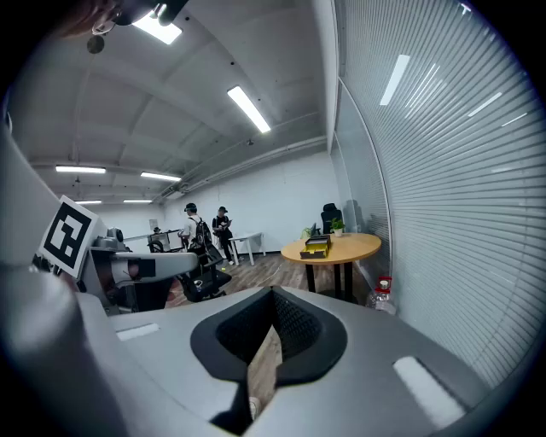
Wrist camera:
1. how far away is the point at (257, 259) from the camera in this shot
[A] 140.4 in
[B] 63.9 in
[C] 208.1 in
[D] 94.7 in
[A]
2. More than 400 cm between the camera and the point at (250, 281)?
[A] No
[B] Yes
[A]
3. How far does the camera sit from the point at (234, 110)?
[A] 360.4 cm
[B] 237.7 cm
[B]
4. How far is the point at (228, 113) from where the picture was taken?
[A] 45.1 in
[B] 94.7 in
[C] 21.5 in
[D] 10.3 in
[B]
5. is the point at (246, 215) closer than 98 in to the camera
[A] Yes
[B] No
[B]
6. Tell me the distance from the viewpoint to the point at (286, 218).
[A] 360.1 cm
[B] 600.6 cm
[A]
